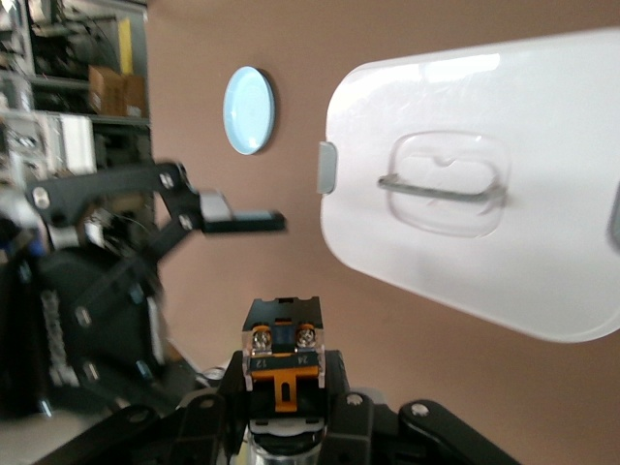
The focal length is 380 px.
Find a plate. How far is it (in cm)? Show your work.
Position in the image: (248, 97)
Opposite edges: (248, 67), (248, 154)
Apparent size = 154 - 67 = 87 px
True size ~ 18.6 cm
Distance from the camera = focal length * true size / apparent size = 380 * 18.6 / 87 = 81.2 cm
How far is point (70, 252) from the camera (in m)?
0.208
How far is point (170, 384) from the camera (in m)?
0.223
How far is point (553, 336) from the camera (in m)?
0.308
